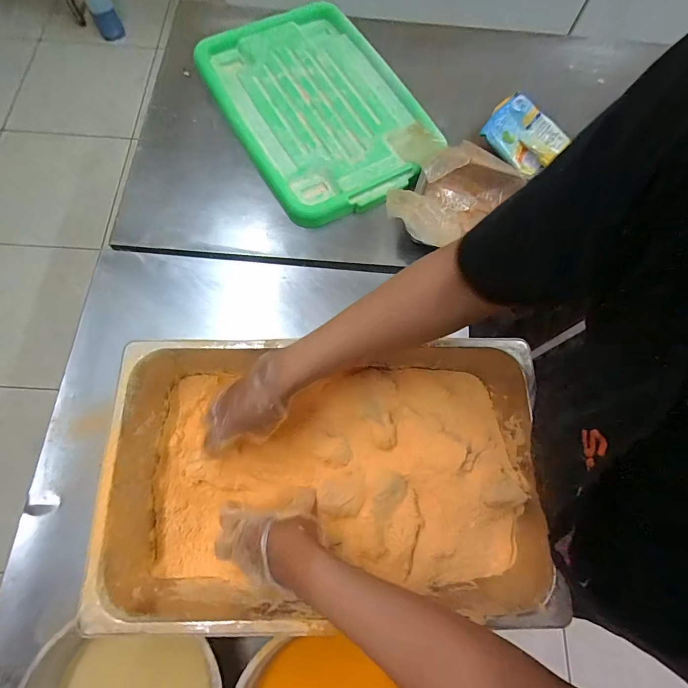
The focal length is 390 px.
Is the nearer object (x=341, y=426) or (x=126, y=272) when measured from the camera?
(x=341, y=426)

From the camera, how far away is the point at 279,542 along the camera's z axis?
16.16 inches

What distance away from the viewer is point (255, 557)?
1.424 ft

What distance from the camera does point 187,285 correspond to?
67.5 centimetres

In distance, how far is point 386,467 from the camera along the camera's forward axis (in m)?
0.503

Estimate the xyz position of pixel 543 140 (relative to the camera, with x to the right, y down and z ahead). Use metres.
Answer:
(0.405, -0.413, 0.782)

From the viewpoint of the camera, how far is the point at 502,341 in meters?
0.504

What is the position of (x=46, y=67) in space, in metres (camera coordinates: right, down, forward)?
(-1.303, -1.210, 1.687)

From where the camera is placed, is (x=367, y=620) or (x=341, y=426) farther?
(x=341, y=426)

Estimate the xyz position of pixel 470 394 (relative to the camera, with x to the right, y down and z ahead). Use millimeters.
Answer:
(189, 76, 577)

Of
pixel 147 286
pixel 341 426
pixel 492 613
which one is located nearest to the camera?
pixel 492 613

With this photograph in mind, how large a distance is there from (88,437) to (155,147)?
0.561 metres

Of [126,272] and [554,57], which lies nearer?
[126,272]

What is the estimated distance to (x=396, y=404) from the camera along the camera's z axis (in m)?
0.548

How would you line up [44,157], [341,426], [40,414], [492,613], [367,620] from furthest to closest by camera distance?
[44,157] > [40,414] > [341,426] > [492,613] > [367,620]

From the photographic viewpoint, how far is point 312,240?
2.302 ft

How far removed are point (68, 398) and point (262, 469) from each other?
337 millimetres

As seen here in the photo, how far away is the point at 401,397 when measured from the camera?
0.555 metres

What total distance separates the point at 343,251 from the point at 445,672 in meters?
0.584

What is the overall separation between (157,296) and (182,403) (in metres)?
0.207

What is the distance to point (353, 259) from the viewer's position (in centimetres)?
70.1

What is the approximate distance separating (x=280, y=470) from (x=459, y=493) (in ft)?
0.799

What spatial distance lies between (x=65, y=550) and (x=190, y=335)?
14.07 inches
